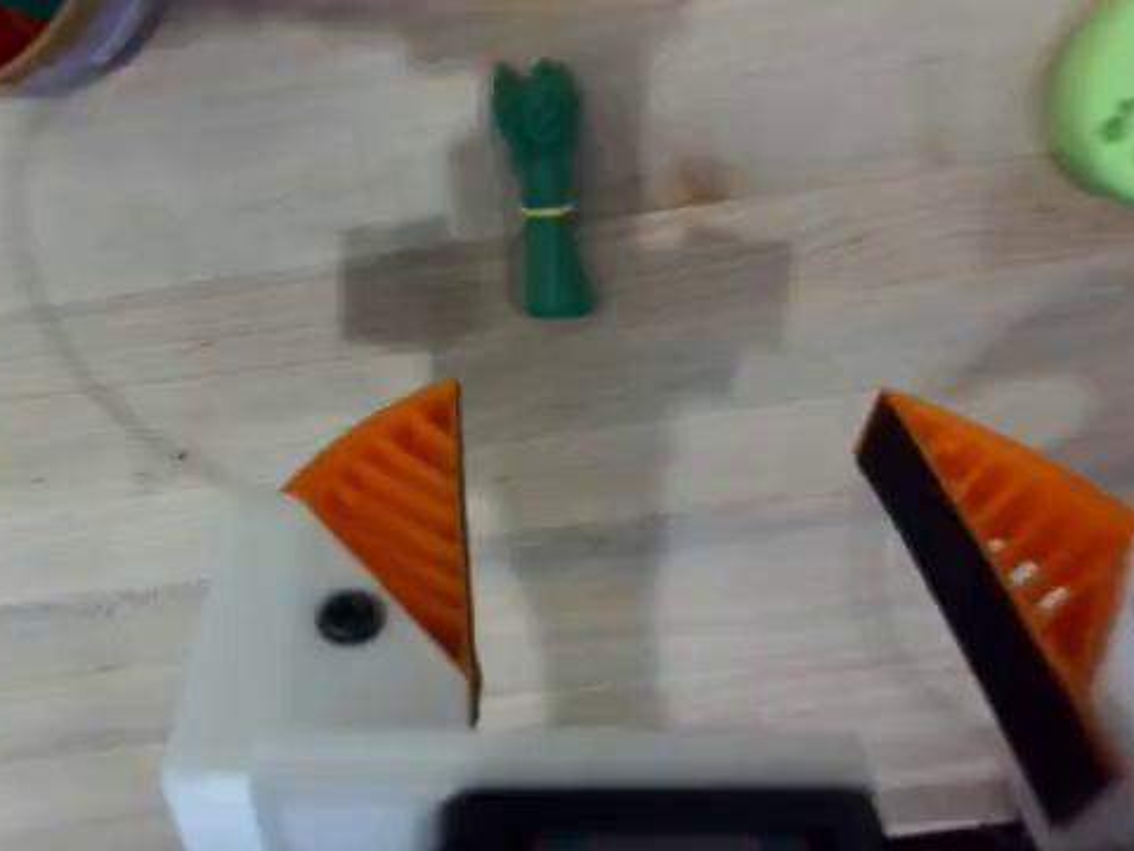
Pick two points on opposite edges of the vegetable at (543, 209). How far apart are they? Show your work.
Actual size ≈ 9.8 cm
Edge pixels: (533, 64), (551, 317)
Size in pixels = √((551 − 533)² + (317 − 64)²) = 254 px
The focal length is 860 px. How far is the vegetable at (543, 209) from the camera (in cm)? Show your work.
Distance from the camera = focal length × actual size / size in pixels = 860 × 9.8 / 254 = 33.2 cm
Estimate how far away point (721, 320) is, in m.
0.368
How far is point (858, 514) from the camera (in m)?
0.391
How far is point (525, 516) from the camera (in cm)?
38.9
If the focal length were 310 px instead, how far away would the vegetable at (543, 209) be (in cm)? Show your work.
Distance from the camera = focal length × actual size / size in pixels = 310 × 9.8 / 254 = 12.0 cm
